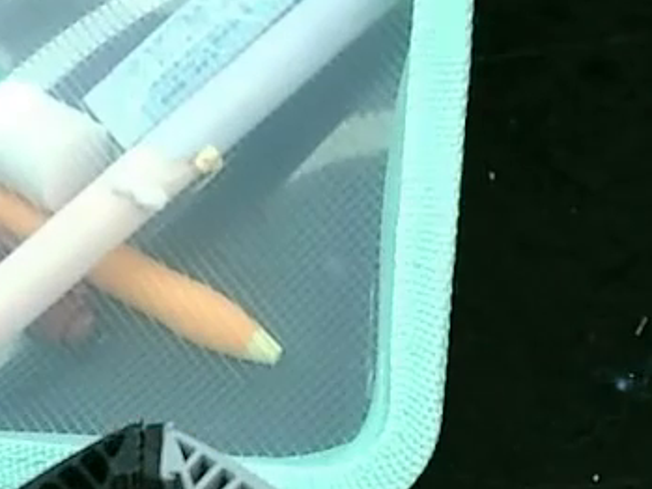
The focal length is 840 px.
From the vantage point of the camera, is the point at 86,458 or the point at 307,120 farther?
the point at 307,120

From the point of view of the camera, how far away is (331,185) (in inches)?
7.38

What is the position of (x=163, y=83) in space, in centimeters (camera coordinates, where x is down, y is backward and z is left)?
(-3.8, -19.8, 3.8)

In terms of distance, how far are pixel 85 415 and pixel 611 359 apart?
10.8 cm

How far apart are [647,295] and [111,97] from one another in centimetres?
12.4

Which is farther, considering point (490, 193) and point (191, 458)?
point (490, 193)

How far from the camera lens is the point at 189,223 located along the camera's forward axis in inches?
7.37

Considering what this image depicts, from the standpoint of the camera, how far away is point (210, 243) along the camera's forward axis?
0.608 ft

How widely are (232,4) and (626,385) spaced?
0.120 metres

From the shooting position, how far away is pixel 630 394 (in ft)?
0.560

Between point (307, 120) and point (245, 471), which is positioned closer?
point (245, 471)

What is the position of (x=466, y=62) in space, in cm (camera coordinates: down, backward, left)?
(-3.6, -17.6, -2.7)

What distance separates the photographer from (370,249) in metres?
0.182

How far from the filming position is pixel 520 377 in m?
0.174

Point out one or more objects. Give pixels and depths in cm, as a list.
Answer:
- white pen (60, 277): 17.6 cm
- orange pencil (172, 297): 18.1 cm
- pouch (436, 157): 17.0 cm
- pale blue bar (226, 17): 20.2 cm

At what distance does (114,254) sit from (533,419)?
95 millimetres

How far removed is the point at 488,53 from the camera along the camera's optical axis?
0.654 ft

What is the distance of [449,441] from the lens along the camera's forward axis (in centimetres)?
17.1
